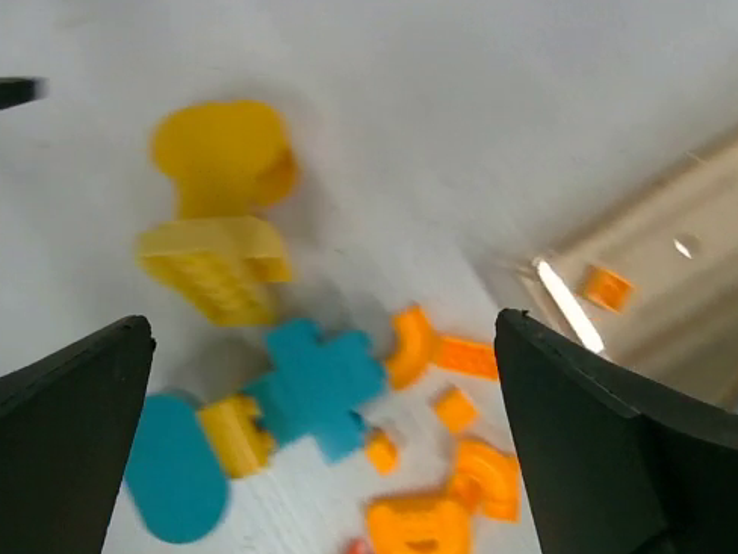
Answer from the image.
### which direction should the gripper slide sideways so it gets closer to the small yellow lego located at 241,445?
a: left
b: right
a

### Is the orange curved lego located at 406,365 at a distance of at most 6 centimeters from the gripper's fingertips, in a straight line?
a: No
b: Yes
a

